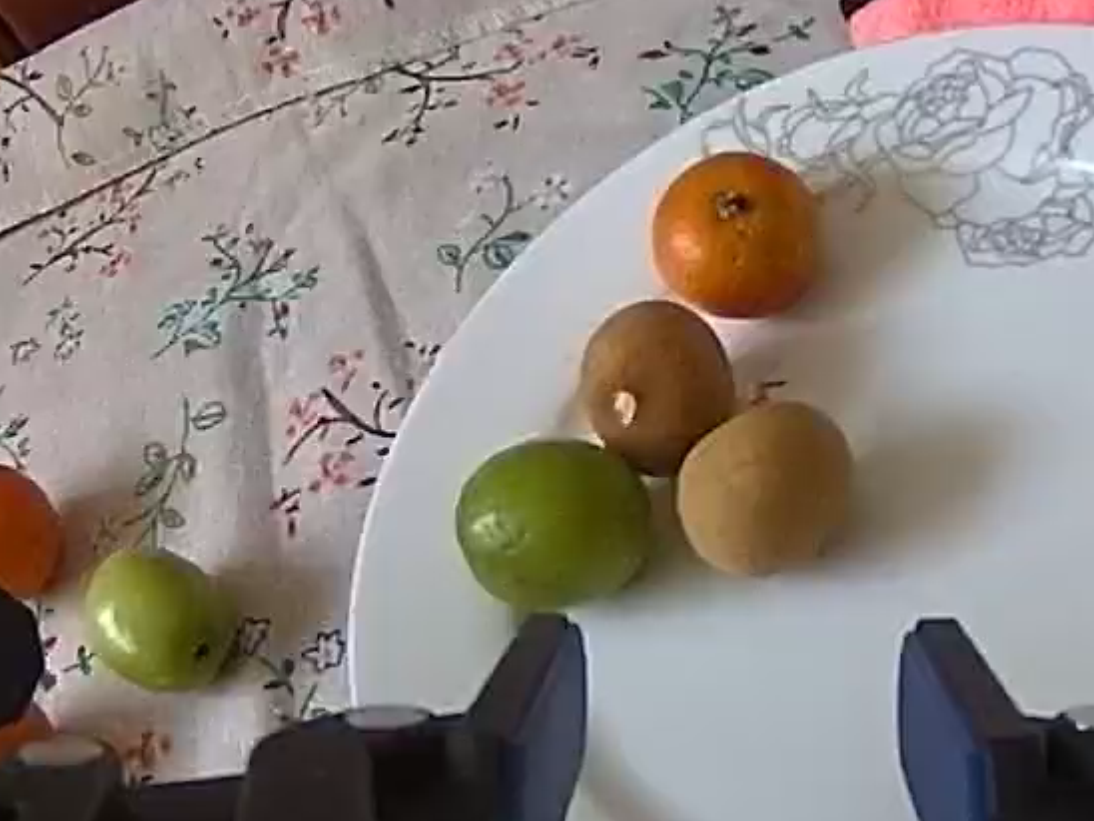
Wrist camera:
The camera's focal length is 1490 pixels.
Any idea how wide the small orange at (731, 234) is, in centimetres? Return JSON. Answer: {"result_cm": 3.0}
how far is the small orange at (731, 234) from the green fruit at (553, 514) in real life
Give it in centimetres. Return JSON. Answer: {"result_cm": 6.1}
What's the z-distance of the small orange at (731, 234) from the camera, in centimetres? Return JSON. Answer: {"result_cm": 26.8}
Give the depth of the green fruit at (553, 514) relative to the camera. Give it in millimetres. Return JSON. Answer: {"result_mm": 242}
